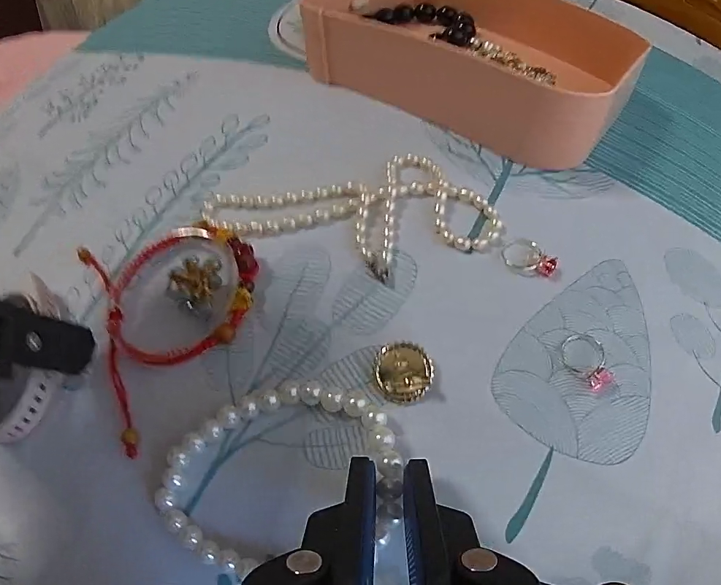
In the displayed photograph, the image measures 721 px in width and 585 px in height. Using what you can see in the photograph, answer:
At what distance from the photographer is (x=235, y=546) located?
0.468ft

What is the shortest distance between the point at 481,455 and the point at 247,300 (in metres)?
0.118

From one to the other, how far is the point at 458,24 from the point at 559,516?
0.340 m

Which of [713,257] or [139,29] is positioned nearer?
[713,257]

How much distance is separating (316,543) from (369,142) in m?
0.210

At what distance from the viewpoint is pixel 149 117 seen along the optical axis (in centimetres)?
28.0

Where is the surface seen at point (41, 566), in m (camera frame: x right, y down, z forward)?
(-0.149, 0.116, 0.138)

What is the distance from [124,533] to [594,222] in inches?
10.35

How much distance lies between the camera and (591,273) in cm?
19.4

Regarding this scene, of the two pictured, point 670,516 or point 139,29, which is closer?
point 670,516

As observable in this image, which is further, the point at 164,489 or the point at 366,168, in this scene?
the point at 366,168

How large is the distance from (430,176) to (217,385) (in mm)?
145

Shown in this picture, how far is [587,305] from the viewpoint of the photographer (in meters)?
0.187

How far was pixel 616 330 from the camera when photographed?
18.0cm

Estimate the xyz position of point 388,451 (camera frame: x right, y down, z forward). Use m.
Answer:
(0.010, 0.058, 0.158)

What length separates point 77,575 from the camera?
0.137 meters

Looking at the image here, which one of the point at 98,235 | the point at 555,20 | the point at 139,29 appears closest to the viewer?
the point at 98,235

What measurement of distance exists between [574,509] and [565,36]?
0.338m

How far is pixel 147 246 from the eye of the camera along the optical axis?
0.732 feet

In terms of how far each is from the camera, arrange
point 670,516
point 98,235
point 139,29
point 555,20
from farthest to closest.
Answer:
point 139,29 → point 555,20 → point 98,235 → point 670,516

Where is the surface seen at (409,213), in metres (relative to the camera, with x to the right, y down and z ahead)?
(0.023, -0.039, 0.217)

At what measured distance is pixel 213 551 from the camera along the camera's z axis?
0.140 metres

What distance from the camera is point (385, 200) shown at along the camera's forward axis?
0.220m
